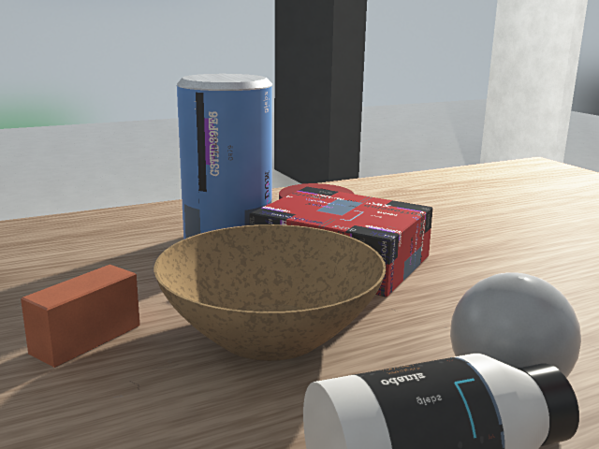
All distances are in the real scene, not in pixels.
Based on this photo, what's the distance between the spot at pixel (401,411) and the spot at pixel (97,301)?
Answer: 180 millimeters
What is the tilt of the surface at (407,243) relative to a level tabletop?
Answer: 90 degrees
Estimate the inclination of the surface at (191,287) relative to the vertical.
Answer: 39 degrees
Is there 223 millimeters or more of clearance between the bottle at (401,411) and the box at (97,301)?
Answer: no
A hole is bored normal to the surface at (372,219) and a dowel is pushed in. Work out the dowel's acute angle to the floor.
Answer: 90 degrees
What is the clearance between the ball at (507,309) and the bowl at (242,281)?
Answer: 38 millimeters
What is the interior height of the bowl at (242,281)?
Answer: 39 millimeters
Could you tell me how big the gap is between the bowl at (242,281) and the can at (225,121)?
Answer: 56 millimeters
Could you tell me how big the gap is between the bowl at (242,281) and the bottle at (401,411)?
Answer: 47 millimeters
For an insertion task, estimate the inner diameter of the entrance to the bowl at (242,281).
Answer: 117 millimeters
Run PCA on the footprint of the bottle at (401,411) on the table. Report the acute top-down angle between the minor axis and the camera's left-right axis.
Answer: 71 degrees
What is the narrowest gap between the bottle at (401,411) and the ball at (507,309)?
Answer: 3 millimeters
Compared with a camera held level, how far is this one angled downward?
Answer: 19 degrees
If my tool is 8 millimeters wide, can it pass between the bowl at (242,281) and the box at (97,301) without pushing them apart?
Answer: yes
